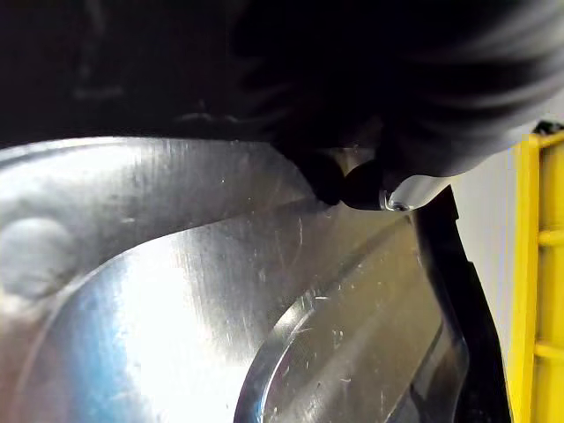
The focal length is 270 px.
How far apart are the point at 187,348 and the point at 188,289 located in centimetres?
1.8

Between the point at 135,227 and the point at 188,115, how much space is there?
34 millimetres

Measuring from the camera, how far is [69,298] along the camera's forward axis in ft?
0.216

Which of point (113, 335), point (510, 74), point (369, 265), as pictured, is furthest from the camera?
point (369, 265)

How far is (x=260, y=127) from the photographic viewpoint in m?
0.087

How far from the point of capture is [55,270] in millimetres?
64

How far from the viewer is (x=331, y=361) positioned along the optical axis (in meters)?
0.120

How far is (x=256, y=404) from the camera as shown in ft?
0.313

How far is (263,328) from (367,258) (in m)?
0.070

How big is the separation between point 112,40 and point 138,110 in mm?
16

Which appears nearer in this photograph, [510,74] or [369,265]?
[510,74]

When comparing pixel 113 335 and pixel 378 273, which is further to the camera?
pixel 378 273

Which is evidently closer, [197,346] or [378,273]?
[197,346]

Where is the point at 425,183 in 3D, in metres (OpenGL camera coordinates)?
(0.044, 0.012, -0.085)

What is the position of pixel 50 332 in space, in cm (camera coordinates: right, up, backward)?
(-5.7, -2.7, -6.4)

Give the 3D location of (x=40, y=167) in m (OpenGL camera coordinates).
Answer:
(-0.057, 0.012, -0.061)

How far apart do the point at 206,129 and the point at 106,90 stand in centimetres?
2.6

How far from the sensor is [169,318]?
0.080 meters

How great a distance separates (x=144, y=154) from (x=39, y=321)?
0.047 metres

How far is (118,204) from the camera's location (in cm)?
7.0

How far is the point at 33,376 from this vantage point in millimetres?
62

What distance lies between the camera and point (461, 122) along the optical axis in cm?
6.1

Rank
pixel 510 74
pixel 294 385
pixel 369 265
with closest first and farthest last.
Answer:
pixel 510 74 < pixel 294 385 < pixel 369 265
